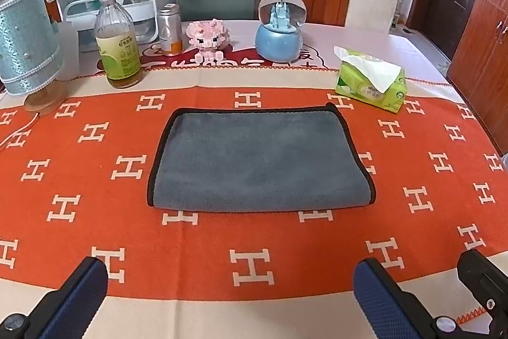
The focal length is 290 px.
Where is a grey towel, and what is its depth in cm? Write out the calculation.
Location: (219, 160)
Endpoints: (154, 162), (358, 155)
Apparent size = √((358 - 154)² + (162 - 155)²) = 204 px
True size ≈ 29.4 cm
Distance from the camera = focal length × true size / apparent size = 290 × 29.4 / 204 = 41.8 cm
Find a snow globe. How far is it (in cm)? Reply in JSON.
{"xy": [280, 9], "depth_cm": 51.3}
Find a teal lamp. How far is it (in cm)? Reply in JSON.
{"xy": [15, 26], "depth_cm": 34.1}
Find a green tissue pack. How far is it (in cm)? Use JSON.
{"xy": [354, 85], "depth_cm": 48.2}
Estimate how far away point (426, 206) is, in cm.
36.9
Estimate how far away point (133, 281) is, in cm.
31.4
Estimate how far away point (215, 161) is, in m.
0.407
